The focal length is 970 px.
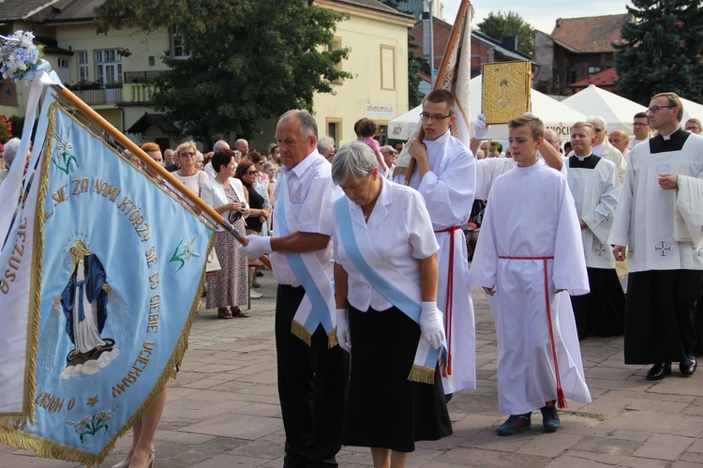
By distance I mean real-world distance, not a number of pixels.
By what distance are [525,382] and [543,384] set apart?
0.11 m

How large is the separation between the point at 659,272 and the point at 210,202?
17.1 ft

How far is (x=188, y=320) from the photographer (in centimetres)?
518

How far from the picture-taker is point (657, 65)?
131ft

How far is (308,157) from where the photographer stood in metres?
5.35

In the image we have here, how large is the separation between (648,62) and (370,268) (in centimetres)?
3822

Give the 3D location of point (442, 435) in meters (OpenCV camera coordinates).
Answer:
(0.45, 1.00, 4.81)

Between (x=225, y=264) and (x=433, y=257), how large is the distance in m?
6.93

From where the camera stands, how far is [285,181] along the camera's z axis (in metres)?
5.43

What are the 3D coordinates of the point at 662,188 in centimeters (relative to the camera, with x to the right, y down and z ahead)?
(240, -35, 747)

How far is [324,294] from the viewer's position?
527 cm

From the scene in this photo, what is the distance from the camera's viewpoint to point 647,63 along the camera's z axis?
4016 centimetres

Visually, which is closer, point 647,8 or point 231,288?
point 231,288

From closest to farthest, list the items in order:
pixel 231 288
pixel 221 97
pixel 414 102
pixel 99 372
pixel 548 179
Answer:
pixel 99 372 < pixel 548 179 < pixel 231 288 < pixel 221 97 < pixel 414 102

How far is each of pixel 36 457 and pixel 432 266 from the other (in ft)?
9.25

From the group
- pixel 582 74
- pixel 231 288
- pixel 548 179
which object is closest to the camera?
pixel 548 179

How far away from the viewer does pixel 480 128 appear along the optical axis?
7.31 m

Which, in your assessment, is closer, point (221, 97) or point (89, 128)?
point (89, 128)

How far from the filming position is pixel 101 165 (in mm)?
4902

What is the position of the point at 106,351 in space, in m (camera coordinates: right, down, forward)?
(-1.24, 0.59, 4.89)

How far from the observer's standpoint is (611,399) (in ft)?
22.9

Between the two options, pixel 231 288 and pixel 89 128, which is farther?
pixel 231 288

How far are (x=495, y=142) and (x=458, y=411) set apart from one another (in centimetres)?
1398
